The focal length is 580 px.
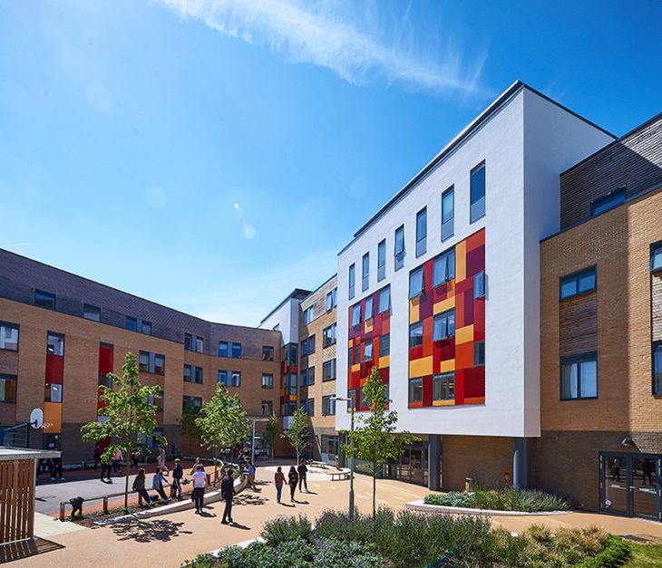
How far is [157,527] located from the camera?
1903 cm

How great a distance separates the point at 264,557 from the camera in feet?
43.1

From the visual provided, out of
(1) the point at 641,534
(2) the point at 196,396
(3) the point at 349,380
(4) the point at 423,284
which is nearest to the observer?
(1) the point at 641,534

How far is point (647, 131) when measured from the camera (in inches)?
844

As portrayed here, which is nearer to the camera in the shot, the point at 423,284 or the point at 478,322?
the point at 478,322

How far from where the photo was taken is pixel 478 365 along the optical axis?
26.5 m

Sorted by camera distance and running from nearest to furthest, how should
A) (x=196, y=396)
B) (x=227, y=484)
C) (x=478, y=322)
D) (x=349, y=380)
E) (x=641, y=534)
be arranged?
(x=641, y=534) → (x=227, y=484) → (x=478, y=322) → (x=349, y=380) → (x=196, y=396)

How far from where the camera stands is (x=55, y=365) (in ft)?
115

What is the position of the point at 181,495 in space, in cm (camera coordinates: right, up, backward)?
(-646, -915, -2491)

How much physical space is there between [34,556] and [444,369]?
19.7 meters

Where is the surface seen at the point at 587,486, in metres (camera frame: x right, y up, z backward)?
(9.45, -7.46, -21.22)

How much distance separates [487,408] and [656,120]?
1331 cm

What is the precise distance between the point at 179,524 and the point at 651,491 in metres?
15.9

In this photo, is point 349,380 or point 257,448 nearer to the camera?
point 349,380

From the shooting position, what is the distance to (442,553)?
44.5 feet

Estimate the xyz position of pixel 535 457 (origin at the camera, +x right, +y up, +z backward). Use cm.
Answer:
(847, -721, -2383)

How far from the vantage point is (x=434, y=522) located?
15.1m

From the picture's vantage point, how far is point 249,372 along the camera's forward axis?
5766 centimetres

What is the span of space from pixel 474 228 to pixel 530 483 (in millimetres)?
11607

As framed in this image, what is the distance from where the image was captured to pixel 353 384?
41.7 m

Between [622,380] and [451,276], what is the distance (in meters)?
10.8

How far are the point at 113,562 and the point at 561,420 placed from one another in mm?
16517

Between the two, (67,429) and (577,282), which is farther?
(67,429)
